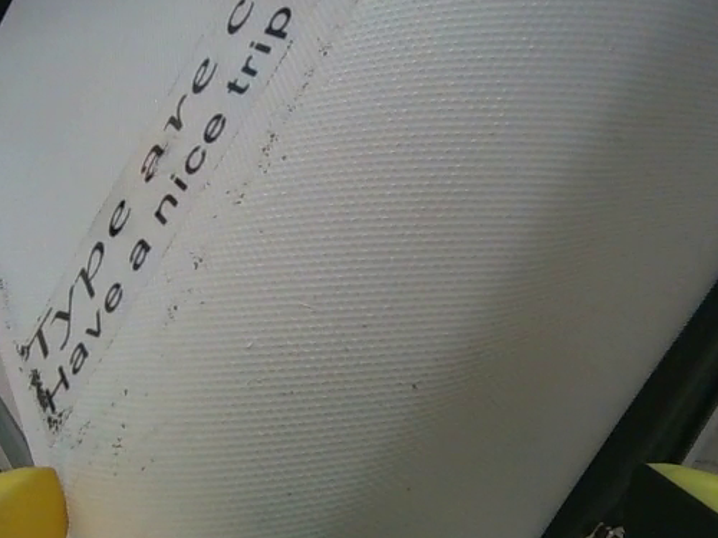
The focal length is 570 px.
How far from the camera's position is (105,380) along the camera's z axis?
0.094m

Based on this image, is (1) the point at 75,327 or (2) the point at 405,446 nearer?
(2) the point at 405,446

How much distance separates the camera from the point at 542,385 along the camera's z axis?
0.092 metres

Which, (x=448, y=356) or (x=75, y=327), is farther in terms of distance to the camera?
(x=75, y=327)

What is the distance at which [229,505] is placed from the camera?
0.082 meters

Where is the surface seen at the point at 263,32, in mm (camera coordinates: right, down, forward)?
(-16, -40, 94)

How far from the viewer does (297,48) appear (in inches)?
3.48

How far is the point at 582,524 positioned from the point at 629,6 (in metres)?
0.095

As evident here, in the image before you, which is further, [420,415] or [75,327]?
[75,327]

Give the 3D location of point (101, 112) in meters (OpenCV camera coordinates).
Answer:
(-0.057, -0.035, 0.123)

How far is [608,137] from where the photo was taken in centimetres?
8.2

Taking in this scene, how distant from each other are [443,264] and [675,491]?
0.154ft

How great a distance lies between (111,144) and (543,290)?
0.089 meters

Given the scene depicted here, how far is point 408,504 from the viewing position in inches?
3.41

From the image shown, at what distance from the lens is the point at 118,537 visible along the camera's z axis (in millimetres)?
90

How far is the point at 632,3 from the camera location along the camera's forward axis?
0.080 metres

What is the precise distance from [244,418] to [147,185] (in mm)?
47

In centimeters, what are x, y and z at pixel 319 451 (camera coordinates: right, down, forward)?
(-0.6, 2.6, 8.0)

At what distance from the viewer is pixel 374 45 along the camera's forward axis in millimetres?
81

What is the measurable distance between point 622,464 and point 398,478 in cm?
5.8
